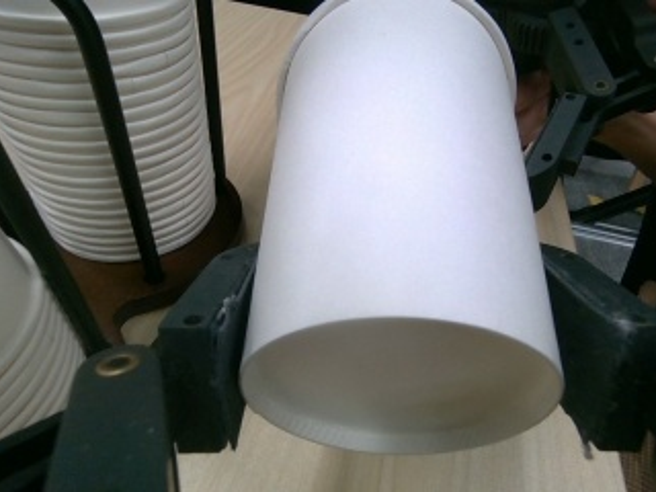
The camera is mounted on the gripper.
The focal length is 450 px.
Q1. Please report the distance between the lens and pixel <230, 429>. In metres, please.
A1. 0.073 m

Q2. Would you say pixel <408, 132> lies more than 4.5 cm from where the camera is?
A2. yes

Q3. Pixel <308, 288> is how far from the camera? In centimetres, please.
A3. 6.1 cm

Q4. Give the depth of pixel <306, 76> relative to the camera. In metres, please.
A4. 0.088 m

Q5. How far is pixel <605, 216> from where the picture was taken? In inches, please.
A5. 49.5 in

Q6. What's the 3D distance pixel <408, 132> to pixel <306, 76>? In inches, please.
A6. 1.2 in

